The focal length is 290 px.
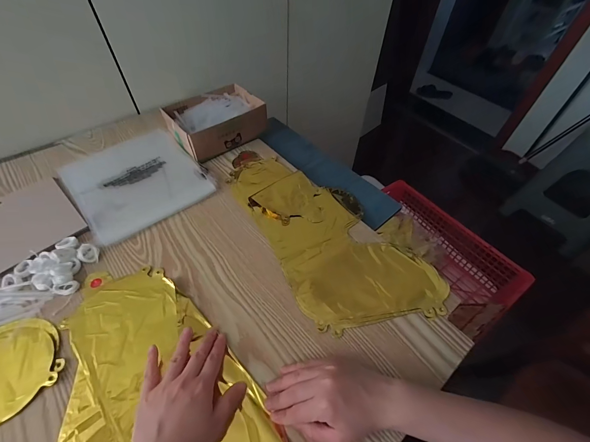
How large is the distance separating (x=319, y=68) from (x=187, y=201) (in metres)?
1.298

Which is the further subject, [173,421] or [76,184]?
[76,184]

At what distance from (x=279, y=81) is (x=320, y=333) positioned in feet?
2.806

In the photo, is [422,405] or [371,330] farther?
[371,330]

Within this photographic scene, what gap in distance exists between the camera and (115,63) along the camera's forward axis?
2.047 feet

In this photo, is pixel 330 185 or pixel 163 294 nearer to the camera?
pixel 163 294

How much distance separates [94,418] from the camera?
325 millimetres

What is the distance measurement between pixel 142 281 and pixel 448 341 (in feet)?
1.445

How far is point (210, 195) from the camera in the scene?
54.2cm

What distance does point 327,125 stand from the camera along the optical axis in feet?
5.420

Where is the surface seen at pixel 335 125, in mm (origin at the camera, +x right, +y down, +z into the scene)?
(225, -534, 1614)

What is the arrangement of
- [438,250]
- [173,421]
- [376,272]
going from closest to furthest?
[173,421] < [376,272] < [438,250]

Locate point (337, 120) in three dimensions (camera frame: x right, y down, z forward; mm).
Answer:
(233, -552, 1590)

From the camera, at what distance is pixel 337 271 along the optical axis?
0.443 m

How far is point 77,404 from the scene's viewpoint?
33.3 centimetres

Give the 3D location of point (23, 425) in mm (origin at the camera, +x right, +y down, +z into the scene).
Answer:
(-301, 227, 320)

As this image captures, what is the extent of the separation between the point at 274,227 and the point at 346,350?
0.225 metres

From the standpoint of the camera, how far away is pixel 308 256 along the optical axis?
0.458m

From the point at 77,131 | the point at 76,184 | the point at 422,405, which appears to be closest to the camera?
the point at 422,405

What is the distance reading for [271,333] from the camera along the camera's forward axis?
0.389m

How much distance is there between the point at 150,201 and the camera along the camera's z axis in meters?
0.524

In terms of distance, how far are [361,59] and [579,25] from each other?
1001mm

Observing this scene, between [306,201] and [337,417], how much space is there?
335 mm
